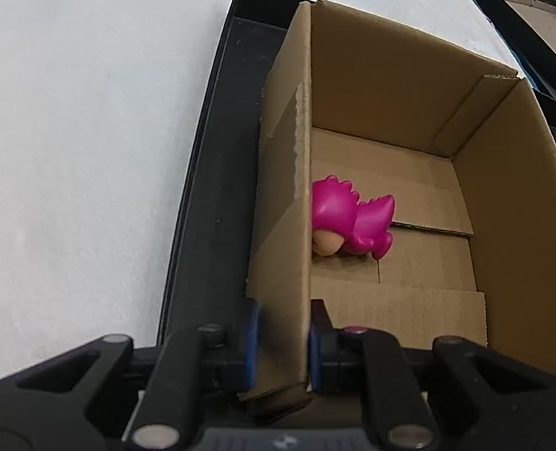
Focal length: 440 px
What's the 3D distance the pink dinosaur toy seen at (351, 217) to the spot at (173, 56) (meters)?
~0.178 m

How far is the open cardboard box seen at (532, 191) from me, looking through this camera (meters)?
~0.222 m

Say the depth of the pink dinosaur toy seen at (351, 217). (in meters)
~0.228 m

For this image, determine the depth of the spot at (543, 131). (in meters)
~0.215 m

